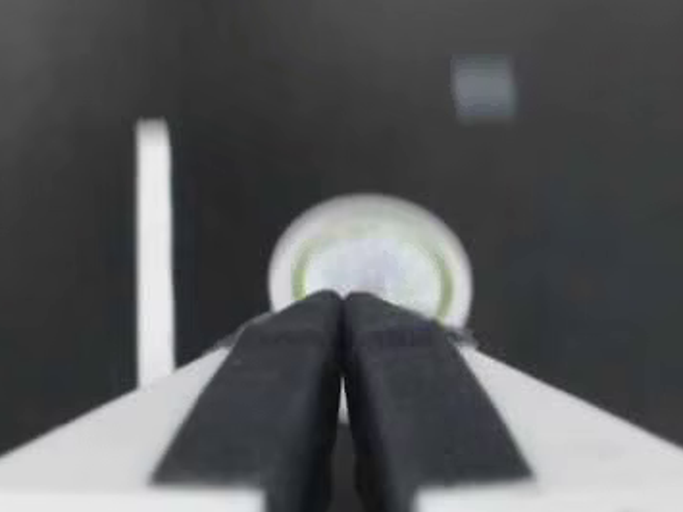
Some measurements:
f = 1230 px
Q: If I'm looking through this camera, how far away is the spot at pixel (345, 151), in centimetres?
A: Close to 37.5 centimetres.
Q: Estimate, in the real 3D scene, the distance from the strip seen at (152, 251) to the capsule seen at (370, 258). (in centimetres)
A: Roughly 6.2 centimetres in a straight line.
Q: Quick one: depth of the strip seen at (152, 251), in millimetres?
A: It's roughly 353 millimetres from the lens.
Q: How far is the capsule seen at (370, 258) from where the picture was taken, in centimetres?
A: 35.0 centimetres.
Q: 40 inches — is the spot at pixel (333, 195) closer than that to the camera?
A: Yes
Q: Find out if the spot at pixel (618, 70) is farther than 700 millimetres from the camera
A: No
